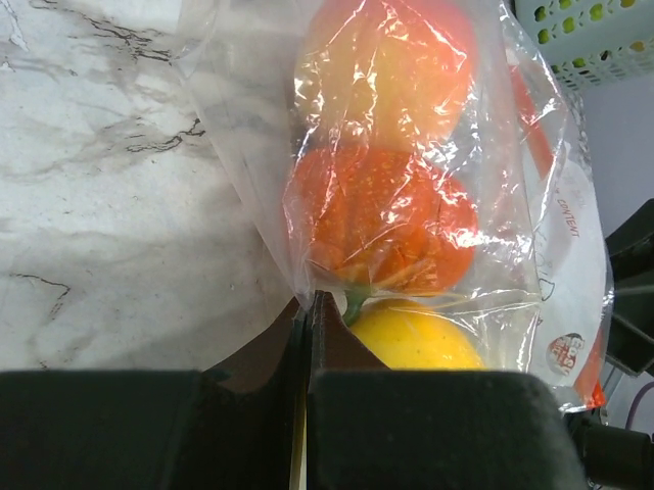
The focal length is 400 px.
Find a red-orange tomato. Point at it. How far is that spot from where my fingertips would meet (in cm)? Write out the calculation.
Where the fingertips would meet: at (311, 300), depth ≈ 14.9 cm
Red-orange tomato: at (378, 219), depth ≈ 13.7 cm
Forward = object depth - fingertip depth = 13.7 - 14.9 = -1.2 cm
Right of the fingertips ≈ 2.4 cm
Down from the fingertips ≈ -2.9 cm
Distance = √(forward² + right² + down²) = √((-1.2)² + 2.4² + (-2.9)²) = 4.0 cm
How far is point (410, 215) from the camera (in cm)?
14.1
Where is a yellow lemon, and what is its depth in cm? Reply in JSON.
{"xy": [401, 331], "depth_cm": 13.7}
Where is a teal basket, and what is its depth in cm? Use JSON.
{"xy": [594, 41], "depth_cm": 36.7}
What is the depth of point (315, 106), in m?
0.143
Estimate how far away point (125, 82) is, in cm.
14.0
